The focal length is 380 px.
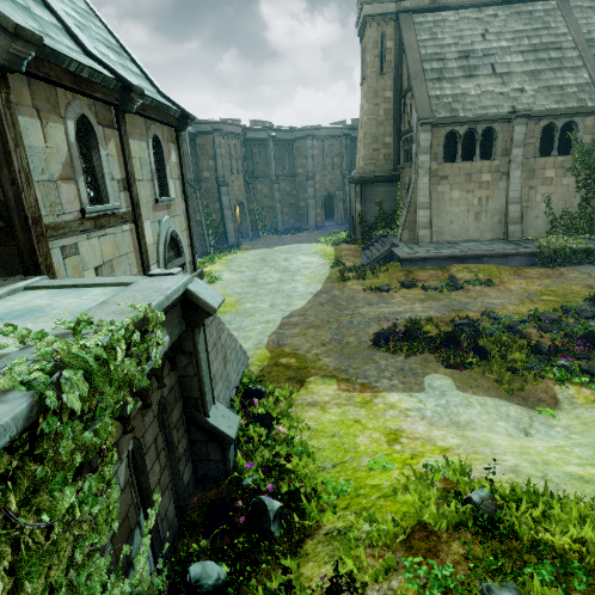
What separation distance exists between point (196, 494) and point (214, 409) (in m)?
1.58

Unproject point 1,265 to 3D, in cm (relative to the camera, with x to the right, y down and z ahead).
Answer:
(-532, -57, 666)

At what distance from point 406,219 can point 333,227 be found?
811 inches

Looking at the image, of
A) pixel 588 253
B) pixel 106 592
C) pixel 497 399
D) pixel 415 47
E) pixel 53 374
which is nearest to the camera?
pixel 53 374

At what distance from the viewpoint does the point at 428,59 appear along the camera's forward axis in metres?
23.0

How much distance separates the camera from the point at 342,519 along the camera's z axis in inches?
226

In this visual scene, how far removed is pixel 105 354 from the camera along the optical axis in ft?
10.5

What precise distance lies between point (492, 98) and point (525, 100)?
1.63 m

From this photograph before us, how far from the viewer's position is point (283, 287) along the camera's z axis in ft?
63.7

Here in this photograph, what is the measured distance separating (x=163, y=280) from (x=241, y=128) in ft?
108

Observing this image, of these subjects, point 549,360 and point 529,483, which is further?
point 549,360

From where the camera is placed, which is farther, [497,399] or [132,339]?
[497,399]

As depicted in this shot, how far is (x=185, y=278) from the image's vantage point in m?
5.98

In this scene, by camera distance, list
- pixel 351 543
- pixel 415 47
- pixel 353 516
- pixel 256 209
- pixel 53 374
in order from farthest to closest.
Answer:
pixel 256 209, pixel 415 47, pixel 353 516, pixel 351 543, pixel 53 374

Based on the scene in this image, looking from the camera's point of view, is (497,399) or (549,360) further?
(549,360)

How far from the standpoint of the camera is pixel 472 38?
23436 millimetres

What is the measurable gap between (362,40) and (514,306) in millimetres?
22495

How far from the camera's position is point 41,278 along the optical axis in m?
6.46

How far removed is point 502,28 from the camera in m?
23.6

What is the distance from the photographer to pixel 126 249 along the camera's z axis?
9.68 metres

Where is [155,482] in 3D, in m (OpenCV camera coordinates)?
(-2.05, 2.66, 5.42)

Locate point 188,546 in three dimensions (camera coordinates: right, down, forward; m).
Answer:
(-1.67, 3.78, 5.73)

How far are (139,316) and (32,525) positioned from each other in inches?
85.0
